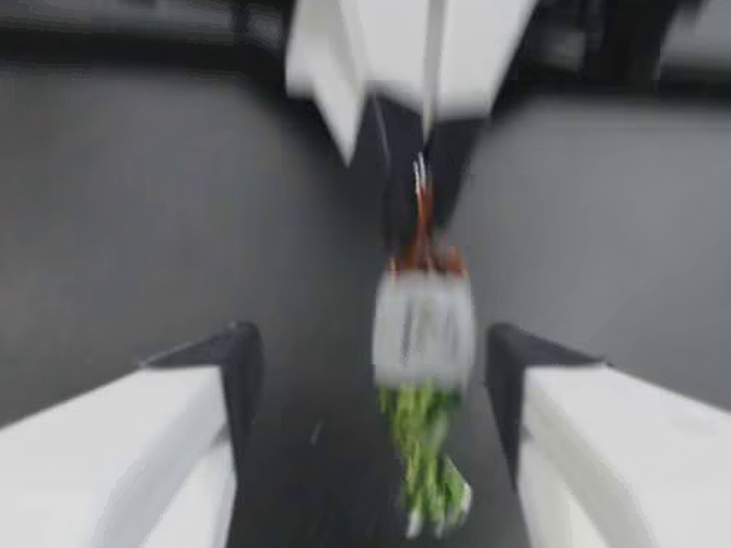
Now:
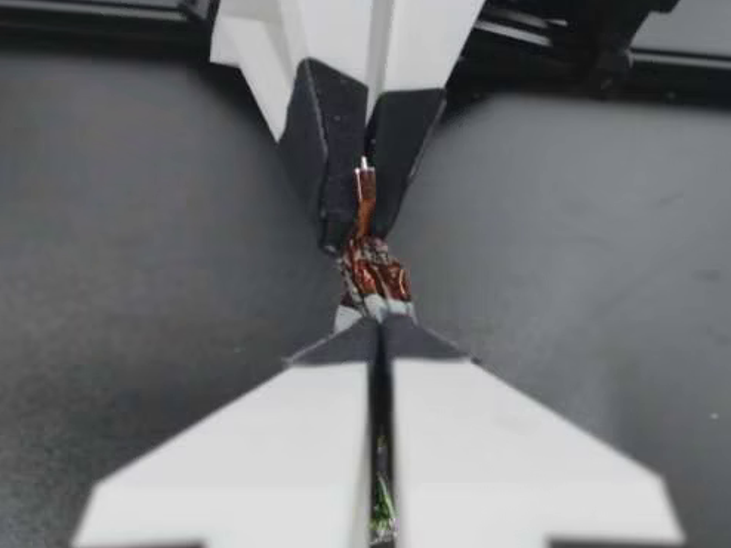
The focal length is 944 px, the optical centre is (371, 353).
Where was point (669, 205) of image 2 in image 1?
[698, 204]
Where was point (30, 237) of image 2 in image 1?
[99, 245]
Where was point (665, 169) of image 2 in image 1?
[693, 171]
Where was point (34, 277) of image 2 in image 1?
[105, 281]
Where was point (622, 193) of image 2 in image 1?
[652, 194]
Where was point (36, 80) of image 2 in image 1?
[98, 100]
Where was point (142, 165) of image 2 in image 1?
[200, 176]
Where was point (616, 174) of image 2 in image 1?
[646, 176]
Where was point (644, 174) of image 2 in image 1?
[673, 175]
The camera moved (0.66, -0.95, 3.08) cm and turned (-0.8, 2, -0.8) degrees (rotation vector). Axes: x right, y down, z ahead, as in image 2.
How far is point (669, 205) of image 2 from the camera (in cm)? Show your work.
Same point in image 1: (698, 204)
Lens distortion: small
With the camera's turn undone = (698, 204) rotated by (0.8, -2, 0.8) degrees = (664, 197)
Shift in y = 197 - 205 = -8 px, too small to triangulate
Estimated depth ≈ 52.2 cm
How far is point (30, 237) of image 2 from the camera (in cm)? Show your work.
Same point in image 1: (99, 245)
Lens distortion: small
With the camera's turn undone = (99, 245) rotated by (0.8, -2, 0.8) degrees = (64, 226)
Shift in x = 64 - 30 = 34 px
Pixels from centre = 64 - 371 = -307 px
Depth = (focal length * move right - pixels from centre * move ahead) / shift = (944 * 0.66 - (-307) * 3.08) / 34 = (623.04 - (-945.56)) / 34 = 1568.6 / 34 = 46.1 cm
